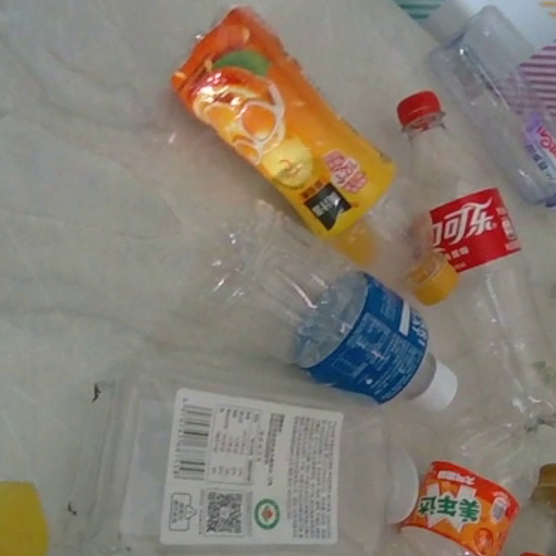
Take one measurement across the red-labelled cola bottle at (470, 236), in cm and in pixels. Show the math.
Actual size ≈ 23.4 cm
Opposite edges: (426, 91), (528, 427)
Size in the image = √((528 − 426)² + (427 − 91)²) = 351 px
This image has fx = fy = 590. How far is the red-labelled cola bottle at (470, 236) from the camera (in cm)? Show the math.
Depth = focal length × actual size ÷ size in the image = 590 × 23.4 ÷ 351 = 39.3 cm
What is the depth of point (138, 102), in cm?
32.3
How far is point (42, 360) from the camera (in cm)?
26.2
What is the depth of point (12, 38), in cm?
29.2
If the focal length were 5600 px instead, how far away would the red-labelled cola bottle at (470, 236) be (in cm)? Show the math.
Depth = focal length × actual size ÷ size in the image = 5600 × 23.4 ÷ 351 = 373.3 cm
